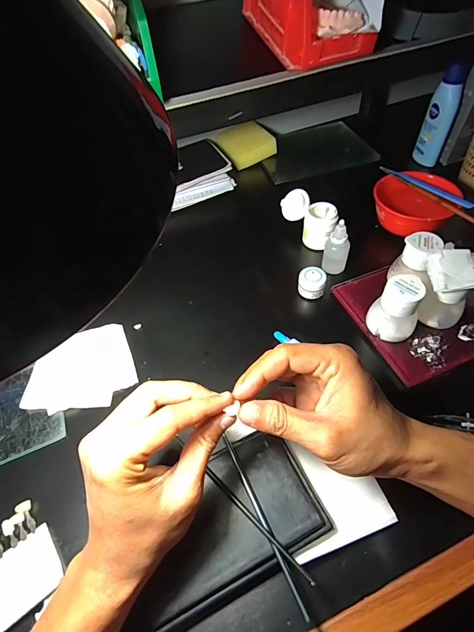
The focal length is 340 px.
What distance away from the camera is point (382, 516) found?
0.934 ft

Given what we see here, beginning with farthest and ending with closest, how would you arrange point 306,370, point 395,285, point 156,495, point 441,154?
point 441,154
point 395,285
point 306,370
point 156,495

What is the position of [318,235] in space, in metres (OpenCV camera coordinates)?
(0.112, -0.110, 0.469)

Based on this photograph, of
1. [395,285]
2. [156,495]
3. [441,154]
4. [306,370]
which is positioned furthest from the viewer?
[441,154]

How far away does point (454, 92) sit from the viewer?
20.17 inches

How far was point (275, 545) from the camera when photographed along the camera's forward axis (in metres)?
0.26

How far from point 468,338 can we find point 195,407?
0.31m

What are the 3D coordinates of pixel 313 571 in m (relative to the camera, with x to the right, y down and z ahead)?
(0.060, 0.199, 0.269)

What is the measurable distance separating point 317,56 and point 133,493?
18.44 inches

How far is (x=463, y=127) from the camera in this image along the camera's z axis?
535 mm

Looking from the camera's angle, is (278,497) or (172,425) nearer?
(172,425)

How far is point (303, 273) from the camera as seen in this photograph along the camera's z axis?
0.42 metres

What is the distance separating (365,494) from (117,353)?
0.956 feet

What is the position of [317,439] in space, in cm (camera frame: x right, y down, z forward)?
(5.3, 8.2, 22.7)

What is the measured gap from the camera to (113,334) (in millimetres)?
408

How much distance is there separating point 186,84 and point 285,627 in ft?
2.26

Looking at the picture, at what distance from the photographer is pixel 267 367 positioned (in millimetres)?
246

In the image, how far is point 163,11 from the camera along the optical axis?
505 mm

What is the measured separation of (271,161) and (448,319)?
1.365 feet

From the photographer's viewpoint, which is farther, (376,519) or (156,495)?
(376,519)

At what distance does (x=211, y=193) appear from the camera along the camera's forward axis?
0.57 m

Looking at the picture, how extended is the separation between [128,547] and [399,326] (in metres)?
0.32

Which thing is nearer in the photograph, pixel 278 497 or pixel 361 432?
pixel 361 432
